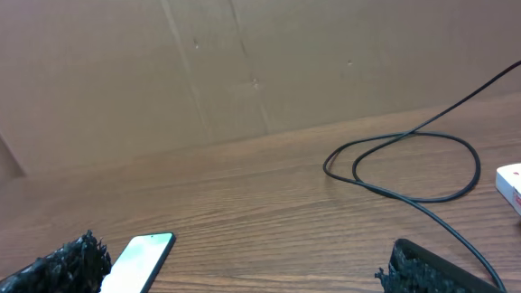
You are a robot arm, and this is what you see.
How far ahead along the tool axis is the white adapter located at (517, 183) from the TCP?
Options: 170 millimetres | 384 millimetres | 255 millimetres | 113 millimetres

170 millimetres

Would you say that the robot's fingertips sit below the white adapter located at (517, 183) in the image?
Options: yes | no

yes

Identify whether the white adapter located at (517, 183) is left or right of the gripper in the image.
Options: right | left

right

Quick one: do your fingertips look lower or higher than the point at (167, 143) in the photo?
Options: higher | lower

lower

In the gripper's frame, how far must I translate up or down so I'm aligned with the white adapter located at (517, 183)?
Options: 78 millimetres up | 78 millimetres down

78 millimetres down

